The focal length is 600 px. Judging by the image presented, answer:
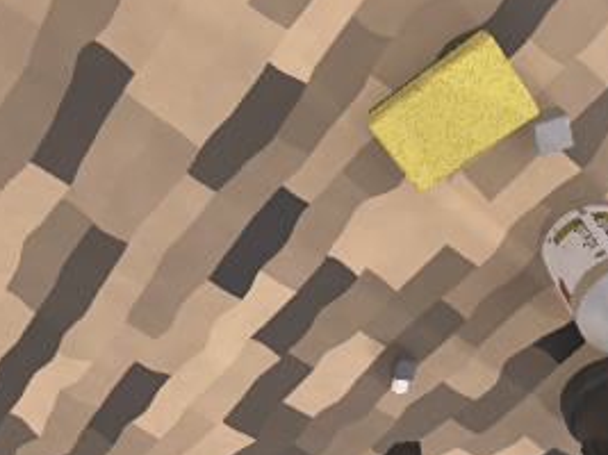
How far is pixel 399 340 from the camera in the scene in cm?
47.3

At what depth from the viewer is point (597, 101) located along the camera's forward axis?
14.70 inches

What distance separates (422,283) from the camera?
0.447 meters

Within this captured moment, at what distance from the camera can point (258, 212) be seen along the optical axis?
0.434m

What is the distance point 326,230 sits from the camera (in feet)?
1.427

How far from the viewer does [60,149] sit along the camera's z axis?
426 millimetres

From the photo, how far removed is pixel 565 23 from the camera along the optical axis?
355mm

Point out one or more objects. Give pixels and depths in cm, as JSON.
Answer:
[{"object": "cube", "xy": [549, 130], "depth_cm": 36.3}, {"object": "plug", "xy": [404, 371], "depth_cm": 47.0}, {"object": "sponge", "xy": [452, 110], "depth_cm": 35.5}]

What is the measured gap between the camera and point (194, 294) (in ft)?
1.546
